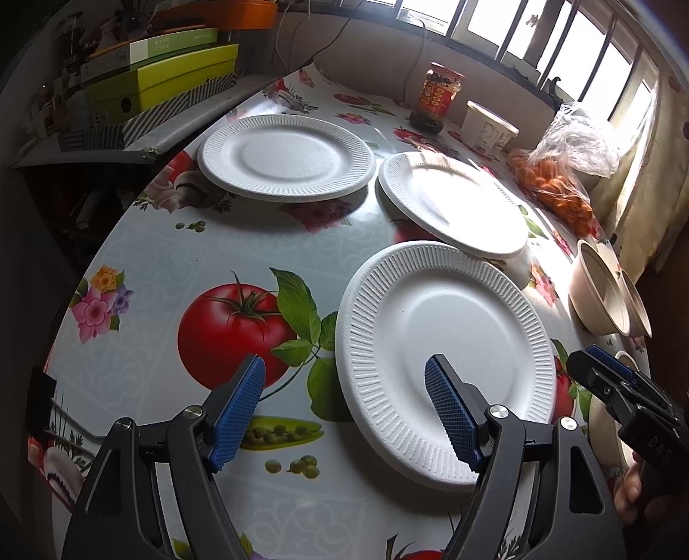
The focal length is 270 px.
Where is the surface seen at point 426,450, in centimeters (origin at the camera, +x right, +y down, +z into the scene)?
(4.3, 8.3, 11.1)

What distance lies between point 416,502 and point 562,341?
206mm

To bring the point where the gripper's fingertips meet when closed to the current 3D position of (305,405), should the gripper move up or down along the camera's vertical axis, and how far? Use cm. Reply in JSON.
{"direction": "down", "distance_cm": 2.4}

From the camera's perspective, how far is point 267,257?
6.64 inches

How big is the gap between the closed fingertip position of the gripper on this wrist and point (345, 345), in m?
0.006

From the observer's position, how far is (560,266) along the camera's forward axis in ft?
0.87

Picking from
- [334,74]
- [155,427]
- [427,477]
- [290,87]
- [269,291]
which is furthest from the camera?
[334,74]

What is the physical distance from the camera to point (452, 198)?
0.854ft

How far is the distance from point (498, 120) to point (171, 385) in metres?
0.56

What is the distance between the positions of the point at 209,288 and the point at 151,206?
0.330 ft

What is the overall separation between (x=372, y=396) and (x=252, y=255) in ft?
0.38

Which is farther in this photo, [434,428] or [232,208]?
[232,208]

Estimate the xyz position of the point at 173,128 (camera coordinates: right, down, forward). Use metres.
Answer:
(-0.237, -0.224, 0.263)

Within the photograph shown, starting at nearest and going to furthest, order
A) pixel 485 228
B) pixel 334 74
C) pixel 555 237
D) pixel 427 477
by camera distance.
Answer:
pixel 427 477 < pixel 485 228 < pixel 555 237 < pixel 334 74

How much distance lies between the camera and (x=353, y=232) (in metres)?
0.20

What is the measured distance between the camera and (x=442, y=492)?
0.10 meters

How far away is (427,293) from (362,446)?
0.362ft

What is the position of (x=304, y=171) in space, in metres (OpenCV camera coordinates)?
(-0.035, -0.108, 0.226)

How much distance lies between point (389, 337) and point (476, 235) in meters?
0.15

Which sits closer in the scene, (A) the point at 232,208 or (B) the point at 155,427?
(B) the point at 155,427

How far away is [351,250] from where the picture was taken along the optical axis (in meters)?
0.19

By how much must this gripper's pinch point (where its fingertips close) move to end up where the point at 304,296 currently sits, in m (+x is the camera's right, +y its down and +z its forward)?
(-0.022, -0.030, 0.028)

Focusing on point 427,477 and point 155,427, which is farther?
point 427,477

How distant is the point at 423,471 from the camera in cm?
10.1

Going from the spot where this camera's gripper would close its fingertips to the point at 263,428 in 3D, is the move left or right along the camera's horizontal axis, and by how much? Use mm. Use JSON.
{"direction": "left", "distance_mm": 38}

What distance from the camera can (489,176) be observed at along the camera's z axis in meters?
0.35

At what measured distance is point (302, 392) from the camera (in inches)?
4.96
